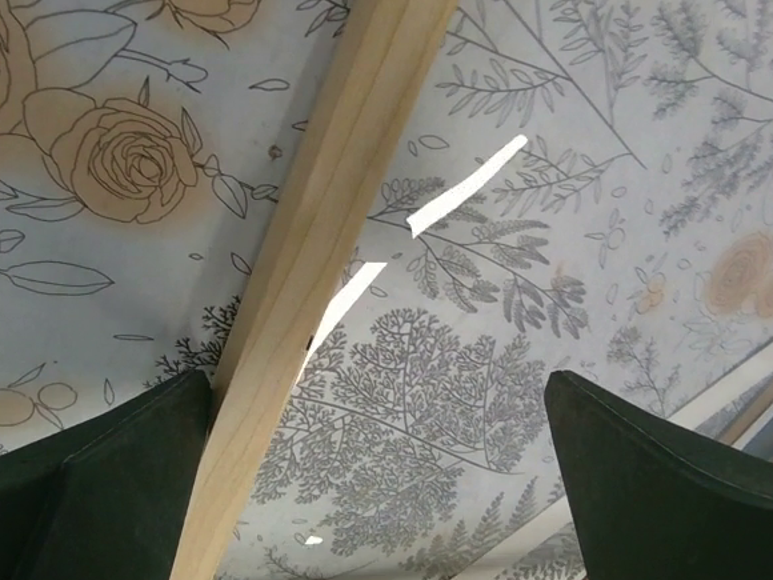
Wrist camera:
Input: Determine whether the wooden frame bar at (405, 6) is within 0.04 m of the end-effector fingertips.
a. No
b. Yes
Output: a
